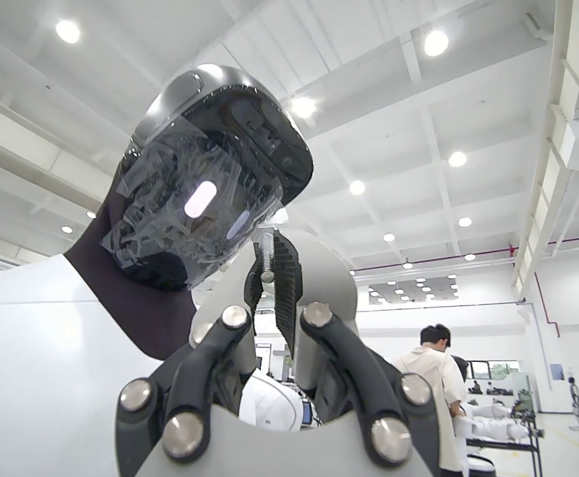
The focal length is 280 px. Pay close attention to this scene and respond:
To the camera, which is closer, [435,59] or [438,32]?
[438,32]

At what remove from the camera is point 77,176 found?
3950 millimetres

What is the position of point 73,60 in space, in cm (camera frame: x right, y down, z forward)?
(-254.0, -208.1, 313.6)

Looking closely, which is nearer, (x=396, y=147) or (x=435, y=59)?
(x=435, y=59)

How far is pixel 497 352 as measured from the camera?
4480 millimetres

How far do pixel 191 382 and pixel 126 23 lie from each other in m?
3.99

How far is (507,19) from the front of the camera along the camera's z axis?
8.624 feet

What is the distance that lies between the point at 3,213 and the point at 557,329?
30.439 feet

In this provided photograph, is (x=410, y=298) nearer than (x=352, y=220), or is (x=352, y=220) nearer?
(x=352, y=220)

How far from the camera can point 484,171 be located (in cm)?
397.3

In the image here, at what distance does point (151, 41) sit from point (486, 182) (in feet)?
15.85

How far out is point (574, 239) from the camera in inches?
174.00

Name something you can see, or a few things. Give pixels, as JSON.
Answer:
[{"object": "small threaded metal bolt", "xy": [266, 244]}]

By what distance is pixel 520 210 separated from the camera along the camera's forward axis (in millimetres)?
4449

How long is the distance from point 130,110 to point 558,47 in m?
4.79

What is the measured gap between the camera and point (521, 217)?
15.058ft

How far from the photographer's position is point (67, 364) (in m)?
0.17

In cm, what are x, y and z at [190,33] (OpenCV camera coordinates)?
(-106.8, -216.5, 292.0)
